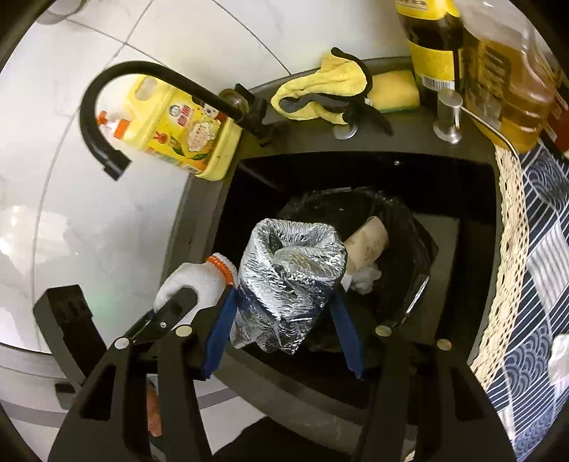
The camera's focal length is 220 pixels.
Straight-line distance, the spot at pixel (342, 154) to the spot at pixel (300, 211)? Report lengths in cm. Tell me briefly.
Looks like 12.3 cm.

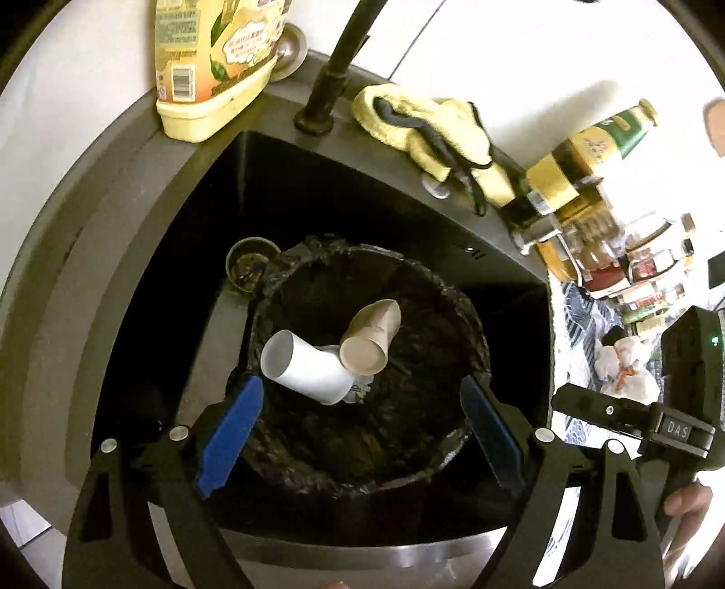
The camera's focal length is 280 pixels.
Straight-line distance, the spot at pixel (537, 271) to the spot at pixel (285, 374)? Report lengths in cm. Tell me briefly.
Looks like 33.3 cm.

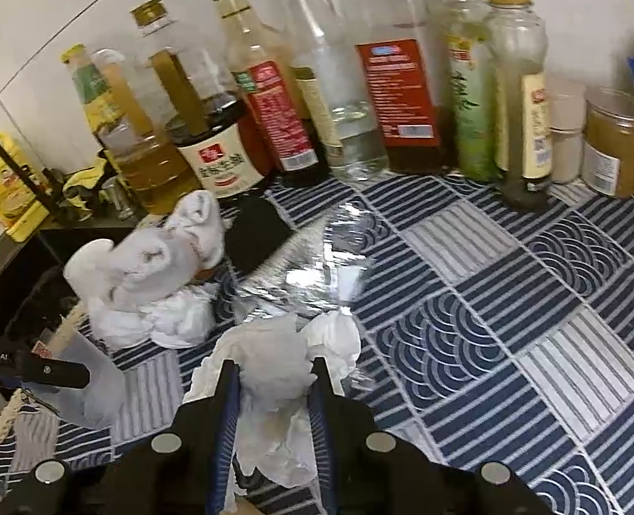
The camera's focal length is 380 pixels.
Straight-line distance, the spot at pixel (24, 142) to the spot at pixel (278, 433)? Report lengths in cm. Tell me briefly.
Looks like 96.3 cm.

